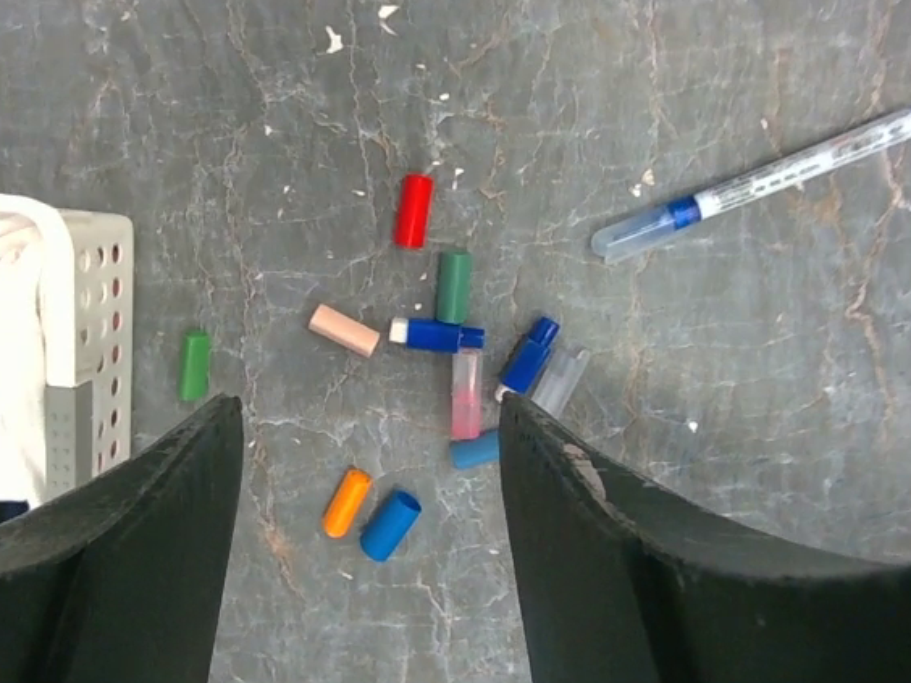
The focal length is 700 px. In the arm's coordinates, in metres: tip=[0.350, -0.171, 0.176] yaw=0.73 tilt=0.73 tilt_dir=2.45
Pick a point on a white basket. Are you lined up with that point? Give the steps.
White basket: at (88, 238)
Spot straight below the gripper: (423, 304)
Error right in the image ~ -0.126 m
Error up in the image ~ 0.032 m
Image right, in the arm's axes = (cos(yaw), sin(yaw)) = (cos(0.73), sin(0.73)) = (0.745, 0.667)
Image up, in the arm's axes = (-sin(yaw), cos(yaw)) = (-0.667, 0.745)
Move = error right * image right + error up * image up = -0.126 * (0.745, 0.667) + 0.032 * (-0.667, 0.745) = (-0.115, -0.060) m
New position = tip + move = (0.350, -0.171) + (-0.115, -0.060) = (0.235, -0.231) m
Length of the move = sqrt((-0.115)**2 + (-0.060)**2) = 0.130 m
Lined up (within 0.02 m)? 0.130 >= 0.02, so no
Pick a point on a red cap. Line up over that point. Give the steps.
Red cap: at (415, 197)
Spot straight below the gripper: (423, 304)
Error right in the image ~ -0.003 m
Error up in the image ~ 0.046 m
Image right, in the arm's axes = (cos(yaw), sin(yaw)) = (cos(0.73), sin(0.73)) = (0.745, 0.667)
Image up, in the arm's axes = (-sin(yaw), cos(yaw)) = (-0.667, 0.745)
Move = error right * image right + error up * image up = -0.003 * (0.745, 0.667) + 0.046 * (-0.667, 0.745) = (-0.033, 0.032) m
New position = tip + move = (0.350, -0.171) + (-0.033, 0.032) = (0.317, -0.139) m
Length of the move = sqrt((-0.033)**2 + 0.032**2) = 0.046 m
Lined up before the move (within 0.02 m)? 0.046 >= 0.02, so no
